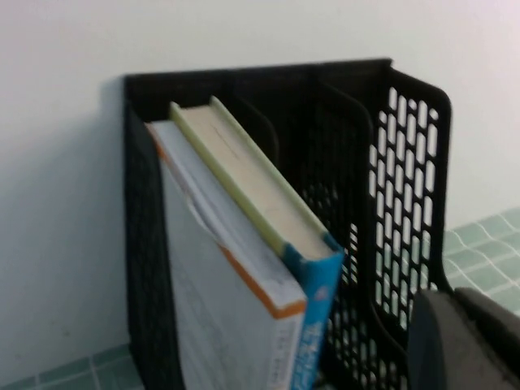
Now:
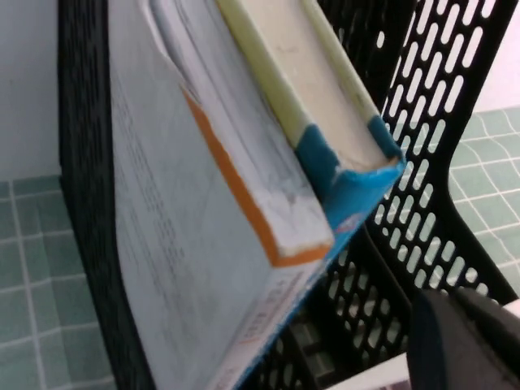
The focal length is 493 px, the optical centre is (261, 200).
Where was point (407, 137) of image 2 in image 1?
[404, 250]
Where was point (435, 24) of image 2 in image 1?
[399, 166]
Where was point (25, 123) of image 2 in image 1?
[100, 302]
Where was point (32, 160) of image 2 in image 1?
[107, 333]
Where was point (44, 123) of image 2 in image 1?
[114, 300]
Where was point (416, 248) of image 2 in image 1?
hidden
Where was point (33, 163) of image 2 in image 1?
[107, 335]
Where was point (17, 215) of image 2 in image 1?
[98, 382]
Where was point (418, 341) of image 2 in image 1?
on the gripper
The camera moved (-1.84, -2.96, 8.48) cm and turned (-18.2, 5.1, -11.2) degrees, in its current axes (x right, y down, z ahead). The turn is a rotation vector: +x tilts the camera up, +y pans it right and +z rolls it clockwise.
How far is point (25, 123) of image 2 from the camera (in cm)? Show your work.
In image 1: (100, 302)
Lens distortion: small
With the camera's turn undone = (100, 302) rotated by (18.2, -5.1, 11.2) degrees = (49, 107)
Shift in x = 49 - 25 = 24 px
Pixels from centre = 49 - 261 = -212 px
Depth = (focal length × move right - pixels from centre × move ahead) / shift = (493 × (-1.84) - (-212) × 8.48) / 24 = (-907.12 - (-1797.76)) / 24 = 890.64 / 24 = 37.1 cm
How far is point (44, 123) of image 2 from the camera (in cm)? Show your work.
In image 1: (114, 300)
Lens distortion: small
With the camera's turn undone = (114, 300) rotated by (18.2, -5.1, 11.2) degrees = (64, 108)
Shift in x = 64 - 44 = 20 px
Pixels from centre = 64 - 261 = -197 px
Depth = (focal length × move right - pixels from centre × move ahead) / shift = (493 × (-1.84) - (-197) × 8.48) / 20 = (-907.12 - (-1670.56)) / 20 = 763.44 / 20 = 38.2 cm
